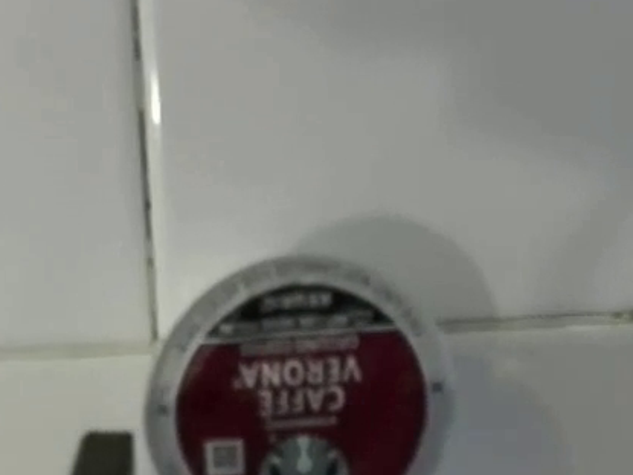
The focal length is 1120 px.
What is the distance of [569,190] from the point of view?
9.15 inches

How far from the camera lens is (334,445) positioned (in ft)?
0.610

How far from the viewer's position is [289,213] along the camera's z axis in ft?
0.737

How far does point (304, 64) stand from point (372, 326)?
0.061 m

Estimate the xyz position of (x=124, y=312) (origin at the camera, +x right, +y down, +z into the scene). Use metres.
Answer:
(-0.039, 0.015, 0.223)

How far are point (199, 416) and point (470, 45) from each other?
9.3 cm

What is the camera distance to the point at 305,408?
18.4 centimetres

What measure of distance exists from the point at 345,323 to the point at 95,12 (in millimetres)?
79

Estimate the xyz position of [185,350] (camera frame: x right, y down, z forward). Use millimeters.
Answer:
(-22, 18, 181)

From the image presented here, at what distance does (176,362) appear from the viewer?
18.1 cm

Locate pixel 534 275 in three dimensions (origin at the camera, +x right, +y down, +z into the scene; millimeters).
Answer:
(44, 8, 234)

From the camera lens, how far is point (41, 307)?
22.0 centimetres

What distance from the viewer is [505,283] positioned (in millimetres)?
233

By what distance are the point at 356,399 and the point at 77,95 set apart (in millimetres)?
81

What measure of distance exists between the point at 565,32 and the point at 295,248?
0.067 metres

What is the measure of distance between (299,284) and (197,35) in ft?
0.201

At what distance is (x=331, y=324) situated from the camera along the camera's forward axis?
0.183 meters

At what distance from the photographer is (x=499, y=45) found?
226mm
